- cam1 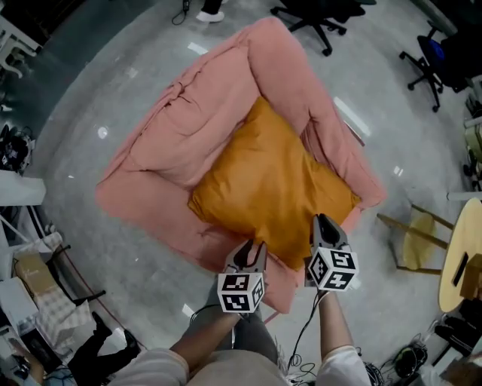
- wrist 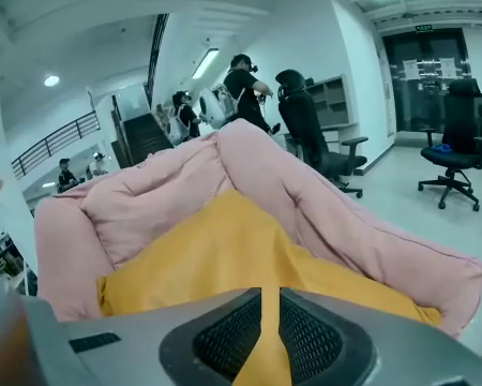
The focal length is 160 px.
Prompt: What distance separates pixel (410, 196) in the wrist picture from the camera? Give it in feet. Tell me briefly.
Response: 3.4 feet or so.

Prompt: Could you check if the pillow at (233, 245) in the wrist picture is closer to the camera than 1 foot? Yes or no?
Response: Yes

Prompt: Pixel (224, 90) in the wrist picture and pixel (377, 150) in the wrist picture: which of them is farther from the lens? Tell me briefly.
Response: Probably pixel (377, 150) in the wrist picture.

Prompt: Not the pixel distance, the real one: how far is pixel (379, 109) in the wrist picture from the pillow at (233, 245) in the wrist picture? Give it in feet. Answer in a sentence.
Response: I'd say 9.8 feet.

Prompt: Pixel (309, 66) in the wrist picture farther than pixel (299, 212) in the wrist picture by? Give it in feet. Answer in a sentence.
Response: Pixel (309, 66) in the wrist picture sits 4.5 feet further back.

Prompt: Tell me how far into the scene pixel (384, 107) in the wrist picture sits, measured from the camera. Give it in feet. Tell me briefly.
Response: 6.3 feet.

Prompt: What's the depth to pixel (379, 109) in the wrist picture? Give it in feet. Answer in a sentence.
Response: I'd say 6.0 feet.

